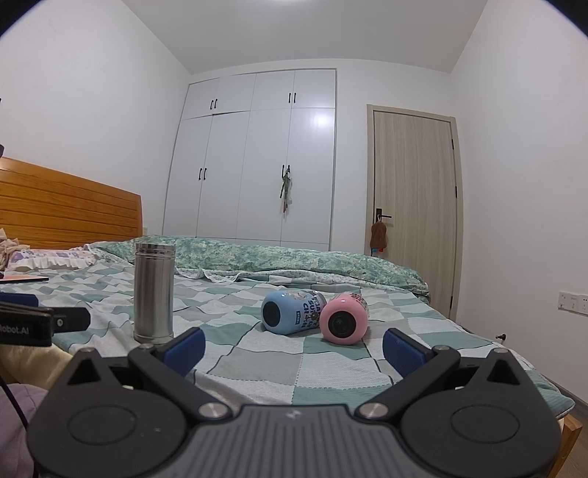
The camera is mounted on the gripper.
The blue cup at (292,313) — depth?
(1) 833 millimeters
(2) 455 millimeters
2
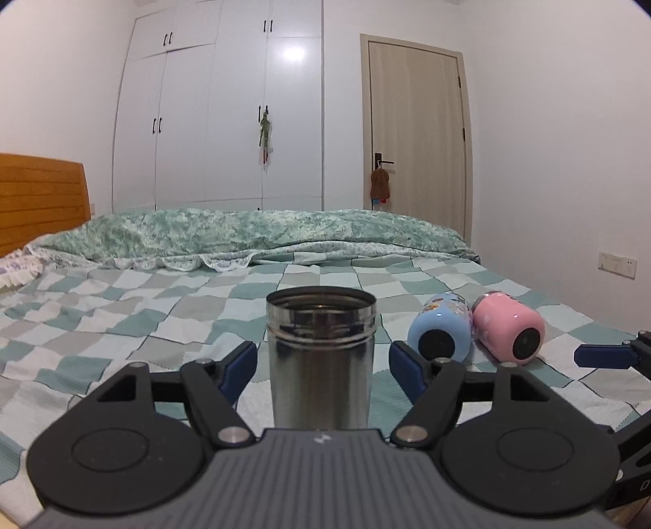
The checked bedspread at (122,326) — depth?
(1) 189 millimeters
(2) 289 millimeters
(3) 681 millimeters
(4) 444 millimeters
4
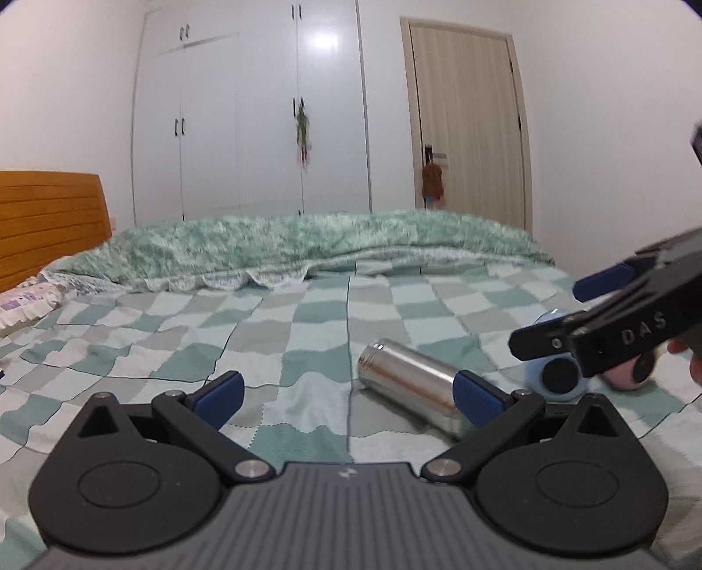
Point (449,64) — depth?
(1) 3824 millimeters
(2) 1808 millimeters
2
